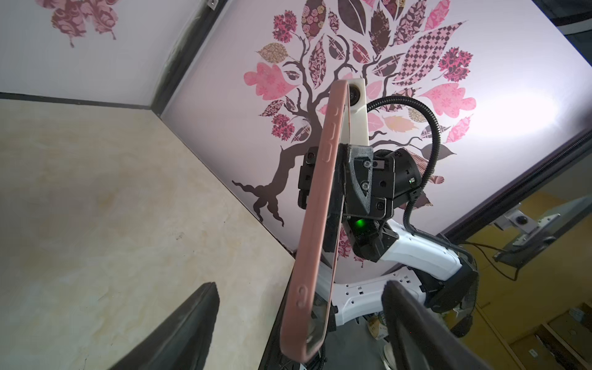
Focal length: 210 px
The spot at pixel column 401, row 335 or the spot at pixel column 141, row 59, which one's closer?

The spot at pixel column 401, row 335 is in front.

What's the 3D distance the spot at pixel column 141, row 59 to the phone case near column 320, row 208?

They're about 81.0 cm apart.

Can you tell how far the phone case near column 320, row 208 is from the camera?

It's roughly 9.7 cm from the lens.

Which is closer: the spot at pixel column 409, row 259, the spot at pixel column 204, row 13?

The spot at pixel column 409, row 259, by the look of it.

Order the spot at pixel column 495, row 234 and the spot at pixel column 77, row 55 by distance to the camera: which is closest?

The spot at pixel column 77, row 55, it seems.

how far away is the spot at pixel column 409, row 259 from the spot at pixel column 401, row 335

Just about 30.8 cm.

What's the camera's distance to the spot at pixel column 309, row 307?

The spot at pixel column 309, row 307 sits about 7.9 cm away.

